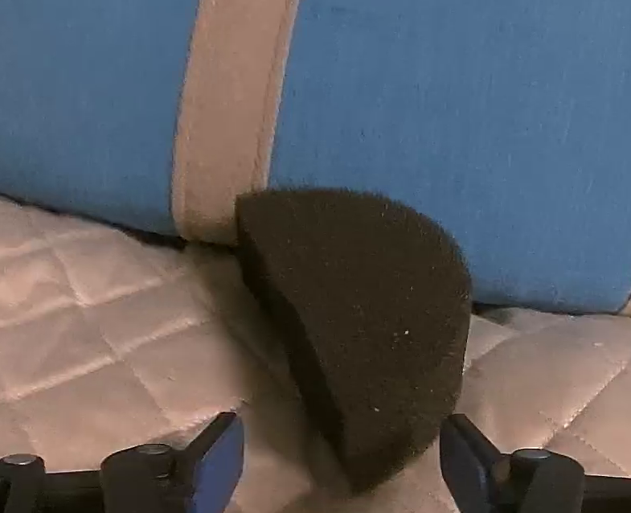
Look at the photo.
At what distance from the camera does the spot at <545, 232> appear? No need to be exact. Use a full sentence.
From the viewpoint of this photo, the spot at <545, 232> is 251 mm away.

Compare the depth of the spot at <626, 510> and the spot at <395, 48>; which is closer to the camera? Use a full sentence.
Measured from the camera, the closer of the spot at <626, 510> and the spot at <395, 48> is the spot at <626, 510>.

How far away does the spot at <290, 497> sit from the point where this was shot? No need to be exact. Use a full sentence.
The depth of the spot at <290, 497> is 174 mm.

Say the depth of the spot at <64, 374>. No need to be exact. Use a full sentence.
The spot at <64, 374> sits 206 mm from the camera.

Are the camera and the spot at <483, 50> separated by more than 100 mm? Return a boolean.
true

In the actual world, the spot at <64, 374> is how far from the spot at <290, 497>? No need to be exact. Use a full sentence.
The 3D distance between the spot at <64, 374> and the spot at <290, 497> comes to 96 mm.

